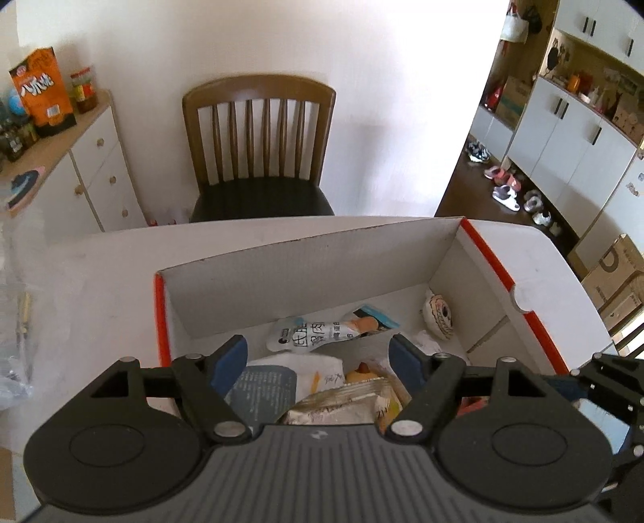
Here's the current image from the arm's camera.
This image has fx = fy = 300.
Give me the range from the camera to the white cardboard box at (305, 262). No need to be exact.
~24 cm
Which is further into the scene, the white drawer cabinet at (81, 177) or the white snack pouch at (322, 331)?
the white drawer cabinet
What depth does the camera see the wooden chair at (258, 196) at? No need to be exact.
~94 cm
